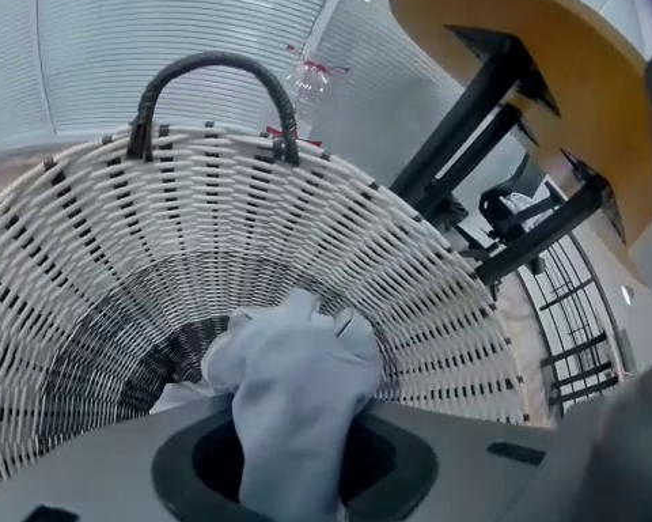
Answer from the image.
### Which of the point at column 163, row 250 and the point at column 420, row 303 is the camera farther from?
point at column 420, row 303

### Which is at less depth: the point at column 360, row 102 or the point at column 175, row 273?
point at column 175, row 273

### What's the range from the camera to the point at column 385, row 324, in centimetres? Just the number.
27.2

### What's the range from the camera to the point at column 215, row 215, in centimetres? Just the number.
18.6

